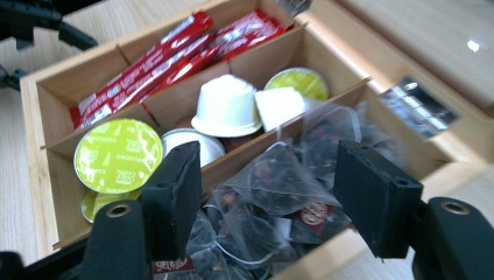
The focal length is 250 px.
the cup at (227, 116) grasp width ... 3.9 centimetres
